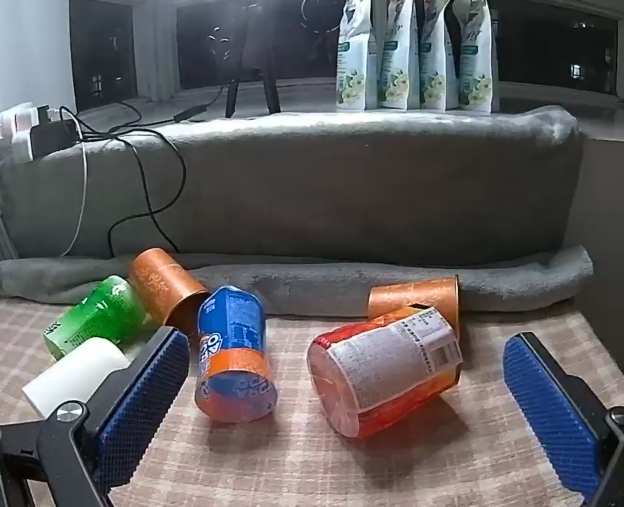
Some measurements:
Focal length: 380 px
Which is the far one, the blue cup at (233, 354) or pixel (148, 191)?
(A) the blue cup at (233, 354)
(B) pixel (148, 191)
B
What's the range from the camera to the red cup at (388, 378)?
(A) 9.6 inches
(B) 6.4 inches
A
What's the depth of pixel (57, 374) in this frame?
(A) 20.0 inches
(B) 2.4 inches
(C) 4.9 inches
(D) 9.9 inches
D
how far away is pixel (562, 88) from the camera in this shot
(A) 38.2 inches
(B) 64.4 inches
A
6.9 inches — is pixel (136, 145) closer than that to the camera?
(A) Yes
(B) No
B
